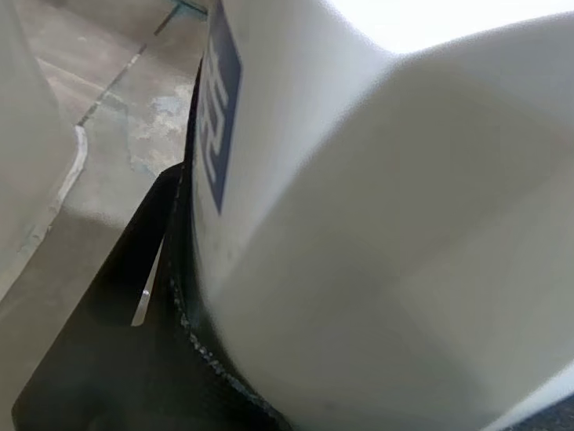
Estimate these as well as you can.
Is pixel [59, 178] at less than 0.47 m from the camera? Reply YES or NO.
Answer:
YES
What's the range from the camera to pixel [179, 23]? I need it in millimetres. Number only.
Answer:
386
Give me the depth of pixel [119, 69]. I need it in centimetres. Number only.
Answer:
34.8
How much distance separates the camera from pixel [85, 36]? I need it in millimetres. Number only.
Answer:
351
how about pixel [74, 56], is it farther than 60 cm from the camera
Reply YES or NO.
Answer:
NO
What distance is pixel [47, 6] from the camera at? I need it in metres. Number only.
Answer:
0.353
